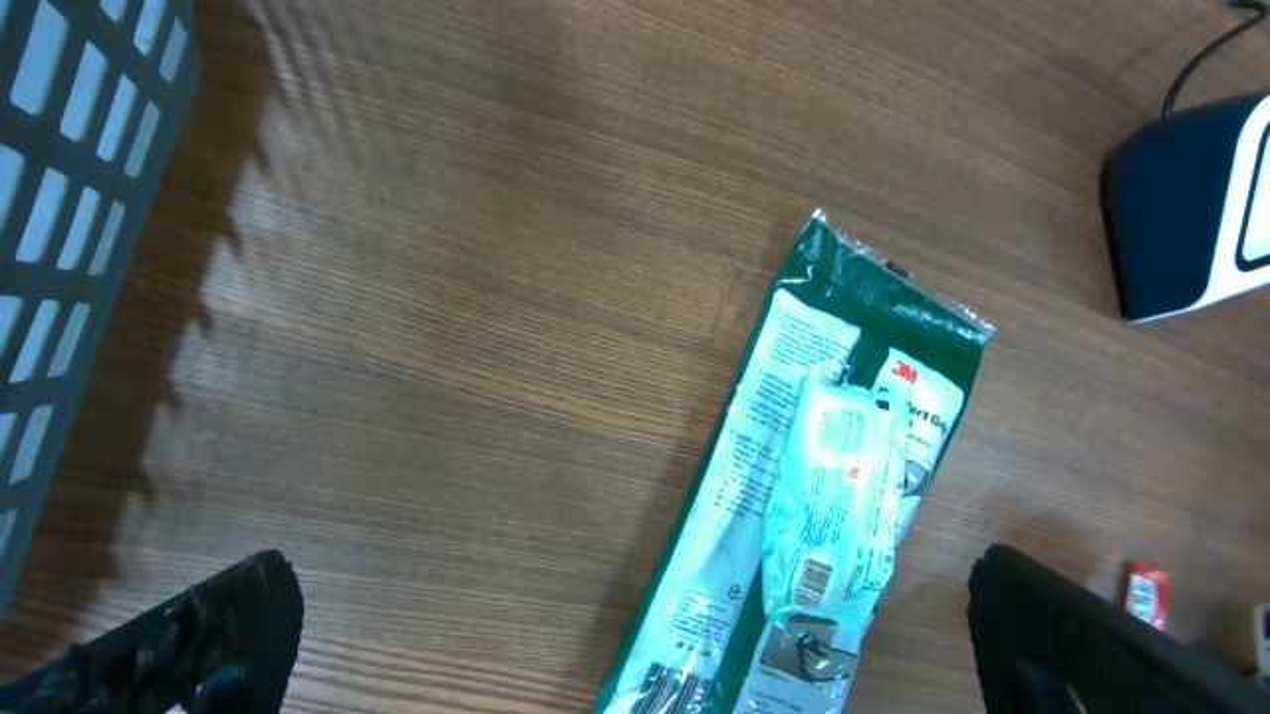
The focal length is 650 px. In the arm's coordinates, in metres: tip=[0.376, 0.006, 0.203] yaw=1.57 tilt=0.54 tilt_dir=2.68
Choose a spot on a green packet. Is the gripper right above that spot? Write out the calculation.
Green packet: at (707, 657)
Spot straight below the gripper: (516, 438)
Error right in the image ≈ 0.092 m
Error up in the image ≈ -0.107 m
Image right, in the arm's axes = (cos(yaw), sin(yaw)) = (cos(1.57), sin(1.57)) = (0.001, 1.000)
Image up, in the arm's axes = (-sin(yaw), cos(yaw)) = (-1.000, 0.001)
Move = error right · image right + error up · image up = 0.092 · (0.001, 1.000) + (-0.107) · (-1.000, 0.001) = (0.107, 0.092) m
Target = tip + move = (0.376, 0.006) + (0.107, 0.092) = (0.483, 0.098) m
Distance to move = √(0.107² + 0.092²) = 0.141 m
Lined up (within 0.02 m)? 0.141 ≥ 0.02, so no
